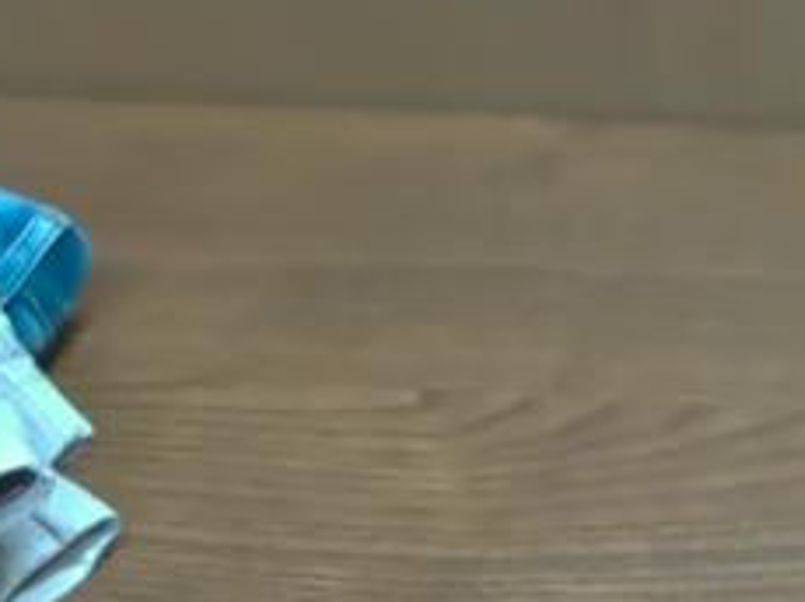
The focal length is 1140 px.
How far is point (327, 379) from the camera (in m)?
0.413
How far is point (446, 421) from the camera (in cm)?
39.0
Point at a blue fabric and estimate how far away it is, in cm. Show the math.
Pixel: (36, 243)
Endpoints: (2, 190), (65, 315)
Size in pixels = √((65 - 2)² + (315 - 190)²) = 140 px
True size ≈ 5.1 cm
Distance from the camera = focal length · true size / size in pixels = 1140 · 5.1 / 140 = 41.5 cm
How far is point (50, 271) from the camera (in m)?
0.409
